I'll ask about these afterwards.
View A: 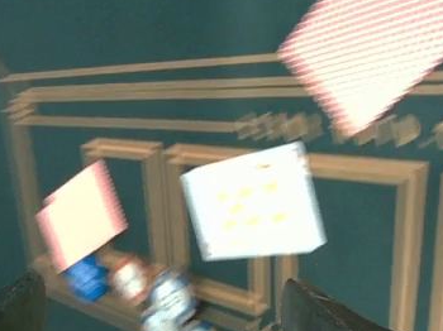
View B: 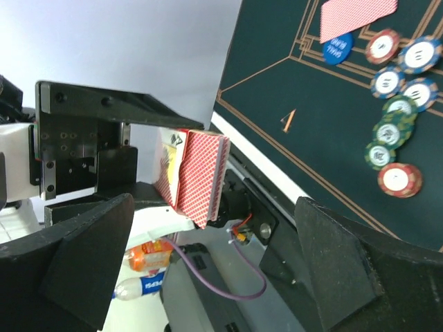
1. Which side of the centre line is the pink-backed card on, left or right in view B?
right
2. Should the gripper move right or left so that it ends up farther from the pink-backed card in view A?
right
